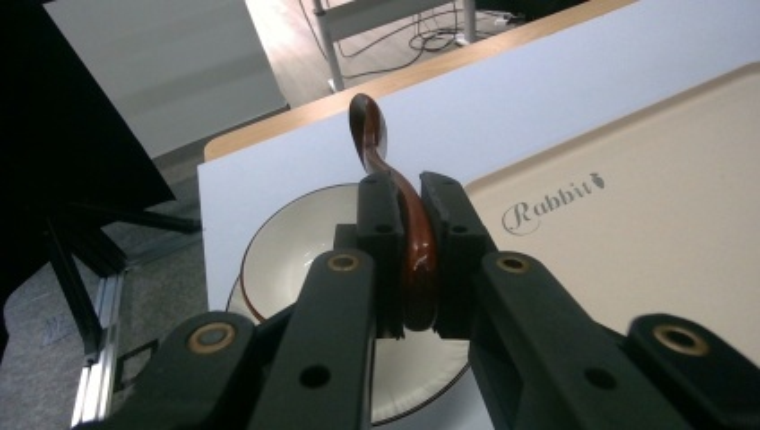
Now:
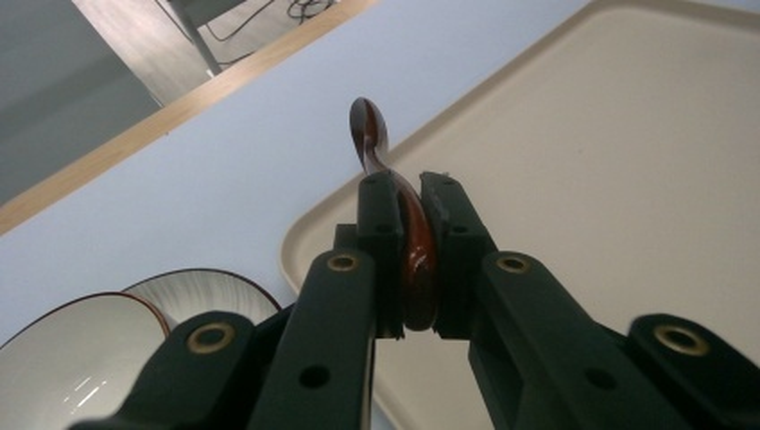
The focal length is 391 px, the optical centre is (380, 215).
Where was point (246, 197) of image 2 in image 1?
[420, 163]
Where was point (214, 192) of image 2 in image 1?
[392, 155]
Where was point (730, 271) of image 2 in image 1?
out of view
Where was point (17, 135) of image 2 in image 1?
[173, 102]
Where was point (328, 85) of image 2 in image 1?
[491, 95]
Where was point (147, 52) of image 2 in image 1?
[279, 56]
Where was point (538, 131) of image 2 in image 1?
[681, 156]
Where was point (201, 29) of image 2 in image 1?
[335, 44]
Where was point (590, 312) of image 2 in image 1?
[718, 287]
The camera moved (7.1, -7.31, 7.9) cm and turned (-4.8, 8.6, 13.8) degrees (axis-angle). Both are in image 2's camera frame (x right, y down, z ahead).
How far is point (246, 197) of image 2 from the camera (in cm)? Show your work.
Match in image 1: (420, 163)
Lens distortion: small
Without the rotation = (420, 163) rotated by (4.8, -8.6, -13.8) degrees = (344, 128)
Parallax in x = 344 − 246 = 98 px
Pixels from centre = 344 − 380 = -36 px
Depth = (focal length × move right − pixels from centre × move ahead) / parallax = (391 × 7.1 − (-36) × 7.9) / 98 = (2776.1 − (-284.4)) / 98 = 3060.5 / 98 = 31.2 cm
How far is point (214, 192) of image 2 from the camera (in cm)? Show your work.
Match in image 1: (392, 155)
Lens distortion: small
Without the rotation = (392, 155) rotated by (4.8, -8.6, -13.8) degrees = (314, 126)
Parallax in x = 314 − 214 = 100 px
Pixels from centre = 314 − 380 = -66 px
Depth = (focal length × move right − pixels from centre × move ahead) / parallax = (391 × 7.1 − (-66) × 7.9) / 100 = (2776.1 − (-521.4)) / 100 = 3297.5 / 100 = 33.0 cm
